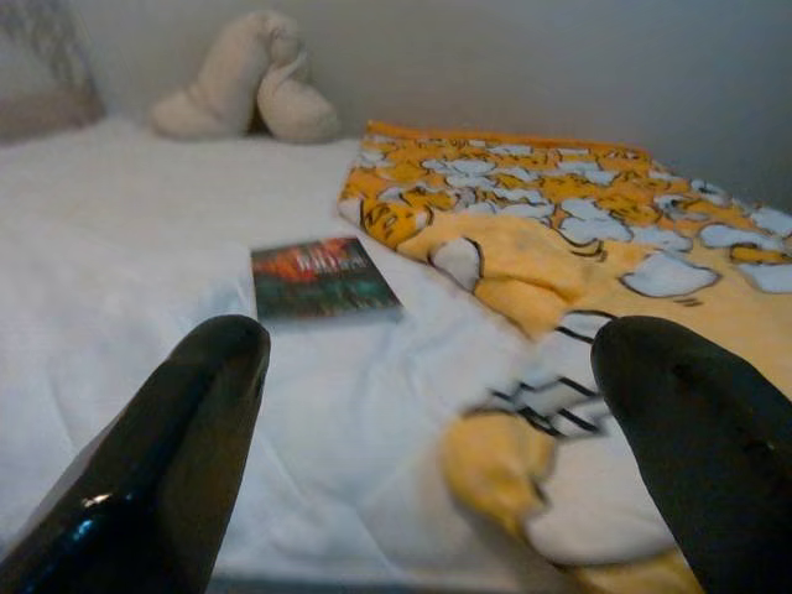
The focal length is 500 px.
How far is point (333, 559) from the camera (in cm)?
31.9
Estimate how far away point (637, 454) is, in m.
0.090
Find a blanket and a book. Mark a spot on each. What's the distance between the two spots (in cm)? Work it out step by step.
Blanket: pixel (557, 284), depth ~ 48.8 cm
Book: pixel (322, 279), depth ~ 55.1 cm
Offset across the image ~ 23.9 cm
Depth offset = 55.1 - 48.8 = 6.3 cm
Total distance = sqrt(offset across the image**2 + depth offset**2) = sqrt(23.9**2 + 6.3**2) = 24.7 cm
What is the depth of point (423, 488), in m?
0.340
